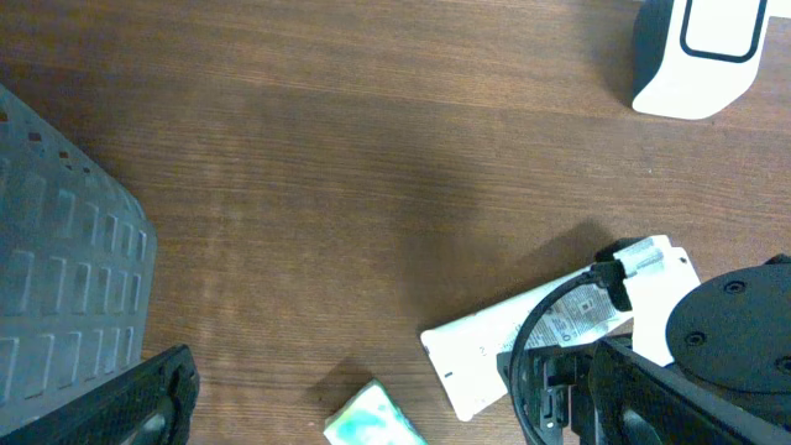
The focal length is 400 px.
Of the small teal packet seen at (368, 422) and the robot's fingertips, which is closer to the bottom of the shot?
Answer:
the small teal packet seen at (368, 422)
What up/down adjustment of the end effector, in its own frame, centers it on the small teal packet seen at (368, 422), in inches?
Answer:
down: 7.6
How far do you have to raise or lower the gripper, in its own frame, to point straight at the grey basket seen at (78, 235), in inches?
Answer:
down: 1.1
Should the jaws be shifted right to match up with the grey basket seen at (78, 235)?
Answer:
no
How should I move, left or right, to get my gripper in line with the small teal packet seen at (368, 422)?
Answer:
left
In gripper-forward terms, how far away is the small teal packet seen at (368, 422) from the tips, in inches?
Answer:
5.2
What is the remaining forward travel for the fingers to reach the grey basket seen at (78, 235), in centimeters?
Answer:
11.8
